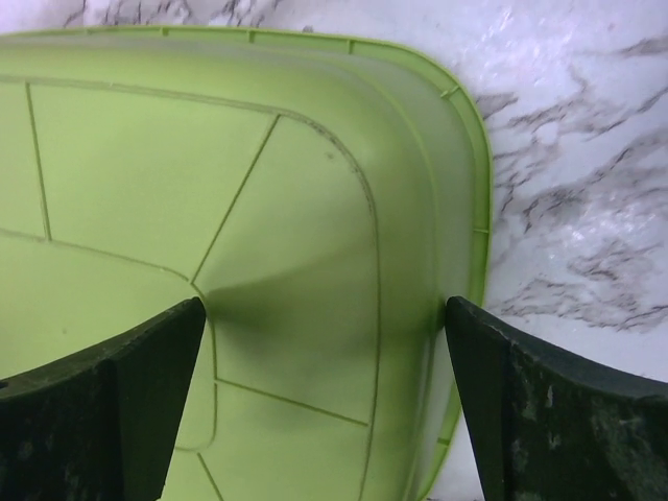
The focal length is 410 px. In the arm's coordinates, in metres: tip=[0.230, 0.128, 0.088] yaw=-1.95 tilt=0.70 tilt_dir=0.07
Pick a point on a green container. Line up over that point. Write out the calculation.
Green container: pixel (293, 180)
Spot straight below the gripper: (321, 307)
Offset right in the picture ≈ 0.000 m
Offset up in the picture ≈ 0.046 m
Picture right, in the arm's axes = (cos(yaw), sin(yaw)) = (cos(-1.95), sin(-1.95)) = (-0.370, -0.929)
Picture up, in the arm's axes = (-sin(yaw), cos(yaw)) = (0.929, -0.370)
Move = offset right * picture right + offset up * picture up = 0.000 * (-0.370, -0.929) + 0.046 * (0.929, -0.370) = (0.043, -0.017) m
New position = tip + move = (0.230, 0.128) + (0.043, -0.017) = (0.273, 0.111) m
Length of the move = sqrt(0.043^2 + (-0.017)^2) = 0.046 m
Lined up before moving (within 0.02 m)? 0.046 >= 0.02, so no
